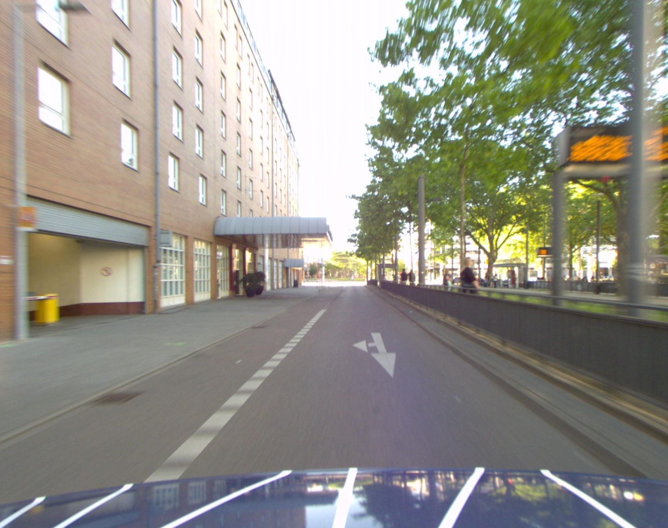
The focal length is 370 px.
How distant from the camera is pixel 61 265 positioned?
1615 centimetres

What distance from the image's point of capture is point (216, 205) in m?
25.6

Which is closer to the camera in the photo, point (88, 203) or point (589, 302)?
point (88, 203)

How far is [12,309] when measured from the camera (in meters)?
10.1

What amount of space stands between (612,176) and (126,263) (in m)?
17.5

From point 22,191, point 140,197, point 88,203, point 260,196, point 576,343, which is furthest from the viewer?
point 260,196

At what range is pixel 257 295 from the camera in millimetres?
31657

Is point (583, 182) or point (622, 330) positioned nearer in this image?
point (622, 330)

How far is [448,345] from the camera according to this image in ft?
26.7

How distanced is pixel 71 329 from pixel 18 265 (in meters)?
3.65

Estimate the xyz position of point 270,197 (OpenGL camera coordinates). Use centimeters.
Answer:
(-697, 737, -4308)

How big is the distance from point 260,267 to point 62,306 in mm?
22906

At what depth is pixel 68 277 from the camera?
16.1m

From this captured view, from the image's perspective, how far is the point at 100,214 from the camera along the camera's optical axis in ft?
45.0

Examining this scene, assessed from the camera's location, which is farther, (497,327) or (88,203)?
(88,203)

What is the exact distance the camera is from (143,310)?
674 inches

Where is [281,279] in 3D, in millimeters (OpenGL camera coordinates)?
(-6780, -2139, -51057)

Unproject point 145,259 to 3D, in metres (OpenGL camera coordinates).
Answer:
(-8.63, 0.18, -17.89)

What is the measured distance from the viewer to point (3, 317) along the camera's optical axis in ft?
32.4

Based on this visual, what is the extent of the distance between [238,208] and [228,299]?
7.61m

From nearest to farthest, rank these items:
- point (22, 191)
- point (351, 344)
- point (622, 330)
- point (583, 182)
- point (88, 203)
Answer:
point (622, 330) < point (583, 182) < point (351, 344) < point (22, 191) < point (88, 203)

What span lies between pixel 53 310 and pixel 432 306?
1280cm

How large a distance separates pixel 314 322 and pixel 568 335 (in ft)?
35.5
